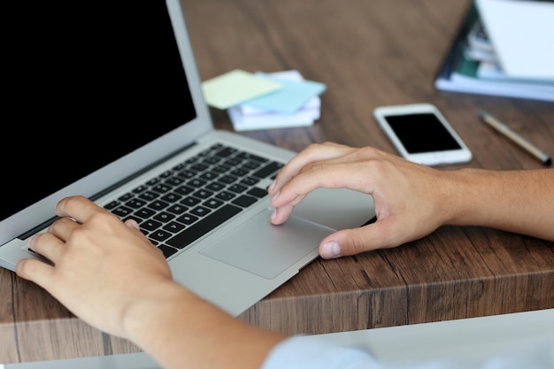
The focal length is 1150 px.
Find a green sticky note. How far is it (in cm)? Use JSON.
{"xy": [235, 88], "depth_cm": 151.0}
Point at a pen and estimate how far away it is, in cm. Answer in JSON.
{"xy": [516, 138], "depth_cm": 142.8}
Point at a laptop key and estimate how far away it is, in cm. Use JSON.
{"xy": [203, 226], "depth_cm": 122.0}
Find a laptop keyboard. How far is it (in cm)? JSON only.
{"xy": [196, 196], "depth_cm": 127.2}
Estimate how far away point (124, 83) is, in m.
1.299
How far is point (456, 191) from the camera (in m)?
1.220
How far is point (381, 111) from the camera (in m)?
1.484
